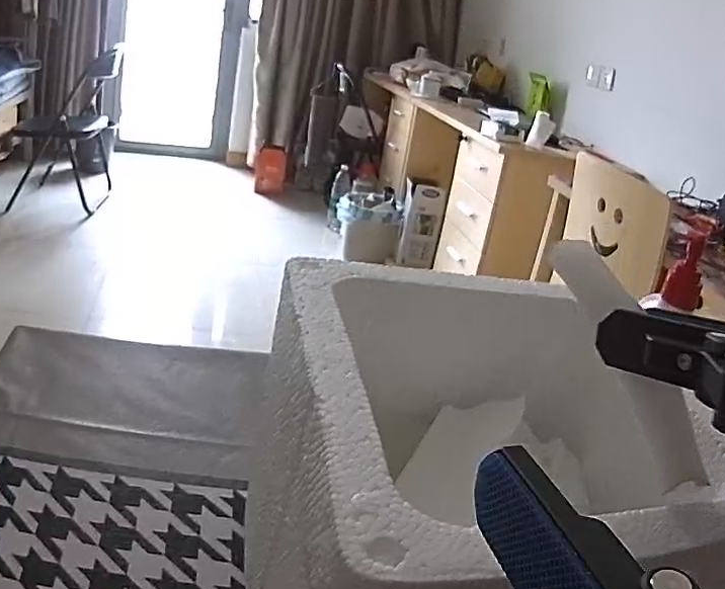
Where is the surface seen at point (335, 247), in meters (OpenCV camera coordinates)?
(-0.123, -0.216, 2.890)

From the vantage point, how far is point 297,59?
3504 mm

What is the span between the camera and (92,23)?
10.283 feet

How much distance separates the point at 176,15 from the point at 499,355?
3723 millimetres

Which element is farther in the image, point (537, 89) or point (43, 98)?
point (43, 98)

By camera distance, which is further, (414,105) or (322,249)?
(322,249)

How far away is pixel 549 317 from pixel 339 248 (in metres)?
2.61

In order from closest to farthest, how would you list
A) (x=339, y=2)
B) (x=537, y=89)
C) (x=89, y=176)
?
(x=537, y=89) < (x=89, y=176) < (x=339, y=2)

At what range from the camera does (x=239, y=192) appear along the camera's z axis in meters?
3.34

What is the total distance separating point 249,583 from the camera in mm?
286

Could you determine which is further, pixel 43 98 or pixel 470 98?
pixel 43 98

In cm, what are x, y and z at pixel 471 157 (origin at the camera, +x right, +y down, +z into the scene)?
(38.1, -45.5, 206.9)

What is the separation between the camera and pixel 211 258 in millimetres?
2522

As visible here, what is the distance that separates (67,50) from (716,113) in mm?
3265

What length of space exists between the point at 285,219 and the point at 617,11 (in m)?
1.87

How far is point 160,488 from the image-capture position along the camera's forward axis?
13.65 inches

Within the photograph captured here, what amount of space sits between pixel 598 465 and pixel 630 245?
102.7cm

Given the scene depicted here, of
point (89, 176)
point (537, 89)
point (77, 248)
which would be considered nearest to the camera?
point (77, 248)

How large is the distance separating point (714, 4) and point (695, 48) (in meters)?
0.17

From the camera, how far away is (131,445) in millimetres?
372

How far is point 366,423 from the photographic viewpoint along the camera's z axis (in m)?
0.18

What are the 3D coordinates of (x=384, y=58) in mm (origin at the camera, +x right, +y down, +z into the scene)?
(177, -1425, 3625)

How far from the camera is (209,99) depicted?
3.67m
